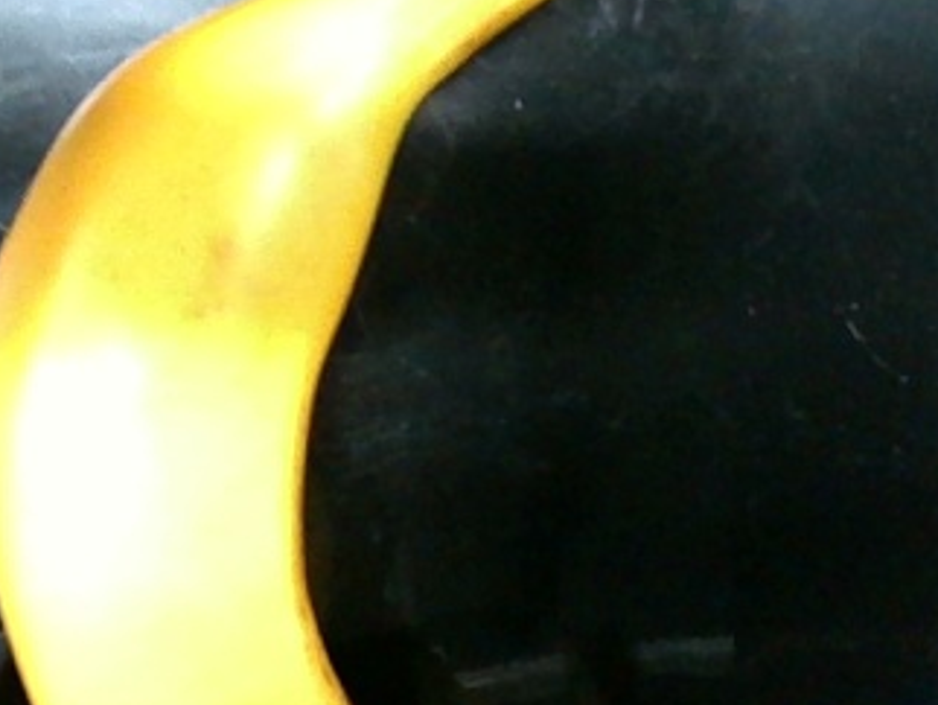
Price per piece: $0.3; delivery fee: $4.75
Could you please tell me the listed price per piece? $0.3 per piece
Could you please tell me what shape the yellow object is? It is long and curved.
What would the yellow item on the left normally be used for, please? It looks like a banana, which is normally eaten as food.
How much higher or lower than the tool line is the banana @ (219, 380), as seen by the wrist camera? The up/down move of the end effector in its own frame that lines it up with the banana @ (219, 380) is 5.2 centimetres up.
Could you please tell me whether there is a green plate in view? No, there isn't.
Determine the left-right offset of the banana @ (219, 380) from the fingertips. Relative to the jaws, the side-to-side position of the banana @ (219, 380) is 0.6 centimetres left.
